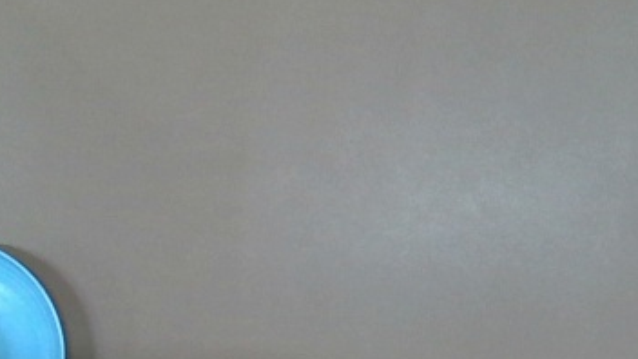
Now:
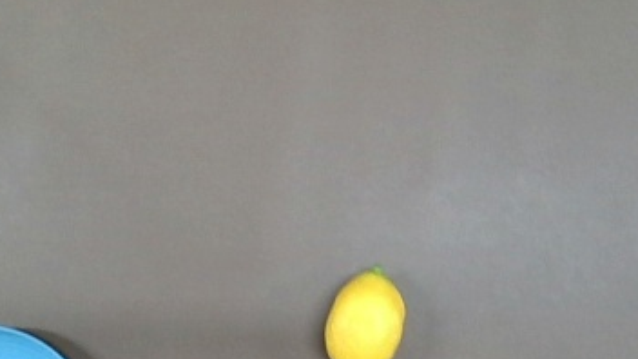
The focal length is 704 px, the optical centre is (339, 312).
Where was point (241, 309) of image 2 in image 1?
[218, 229]
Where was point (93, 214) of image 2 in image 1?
[73, 131]
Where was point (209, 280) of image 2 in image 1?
[187, 200]
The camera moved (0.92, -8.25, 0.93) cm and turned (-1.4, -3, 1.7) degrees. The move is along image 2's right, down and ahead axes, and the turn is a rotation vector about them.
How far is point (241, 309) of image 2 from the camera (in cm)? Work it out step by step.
In image 1: (218, 229)
Lens distortion: small
With the camera's turn undone = (218, 229) rotated by (1.4, 3, -1.7) degrees = (253, 215)
Parallax in y = 215 − 309 = -94 px
Pixels from centre = 215 − 312 = -97 px
Depth = (focal length × move down − pixels from centre × move ahead) / parallax = (704 × (-8.25) − (-97) × 0.93) / (-94) = (-5808 − (-90.21)) / (-94) = -5717.79 / (-94) = 60.8 cm
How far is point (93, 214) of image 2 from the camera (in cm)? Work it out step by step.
In image 1: (73, 131)
Lens distortion: small
With the camera's turn undone = (73, 131) rotated by (1.4, 3, -1.7) degrees = (107, 123)
Parallax in y = 123 − 214 = -91 px
Pixels from centre = 123 − 312 = -189 px
Depth = (focal length × move down − pixels from centre × move ahead) / parallax = (704 × (-8.25) − (-189) × 0.93) / (-91) = (-5808 − (-175.77)) / (-91) = -5632.23 / (-91) = 61.9 cm
